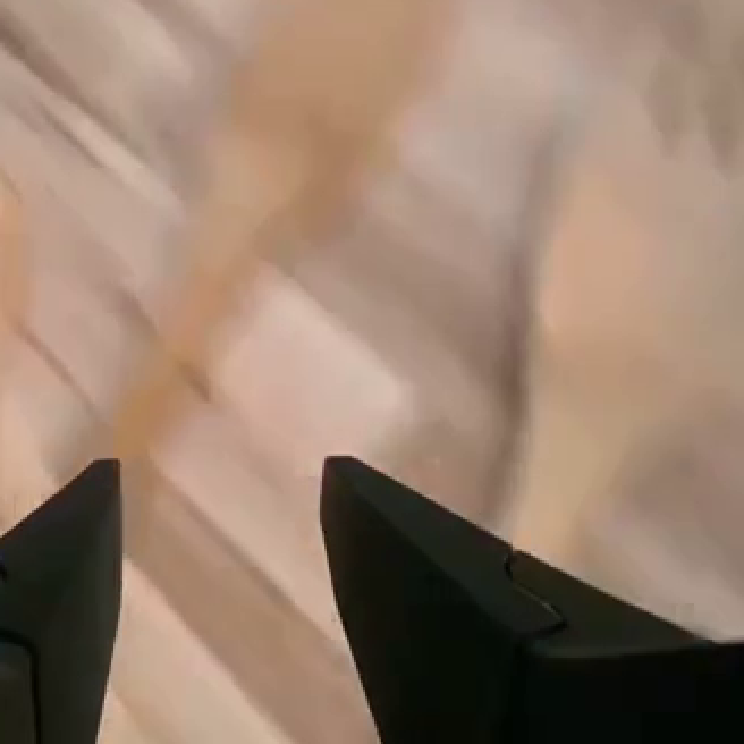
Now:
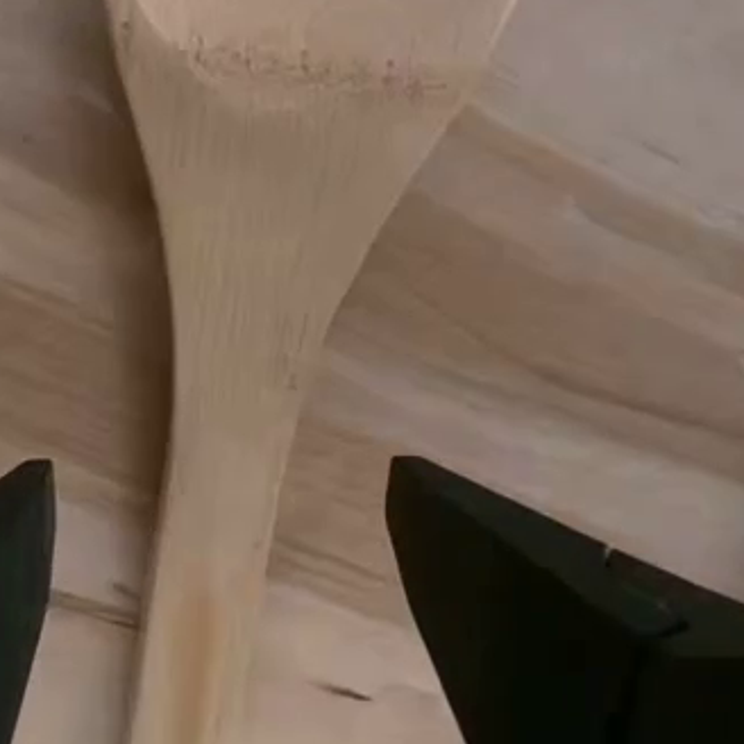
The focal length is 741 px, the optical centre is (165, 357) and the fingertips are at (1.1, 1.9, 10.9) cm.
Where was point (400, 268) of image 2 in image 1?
[653, 472]
